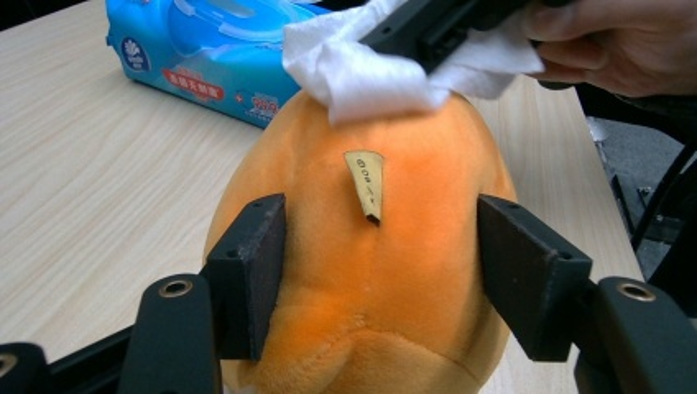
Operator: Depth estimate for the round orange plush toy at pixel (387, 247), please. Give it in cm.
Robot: 8.1 cm
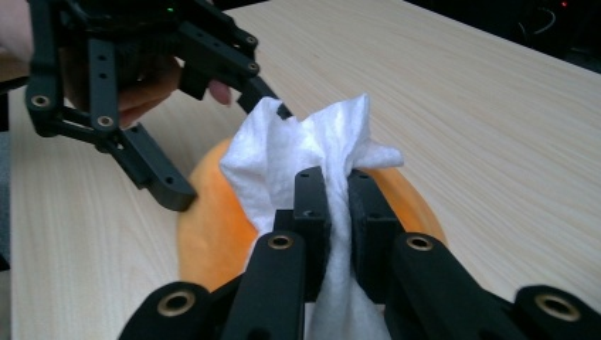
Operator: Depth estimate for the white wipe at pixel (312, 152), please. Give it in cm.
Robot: 10.4 cm
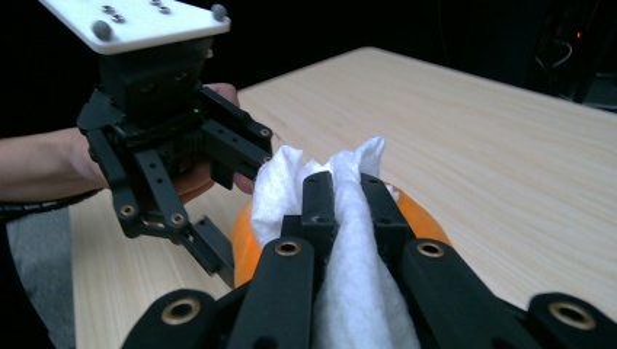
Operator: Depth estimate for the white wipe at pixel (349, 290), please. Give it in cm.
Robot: 6.3 cm
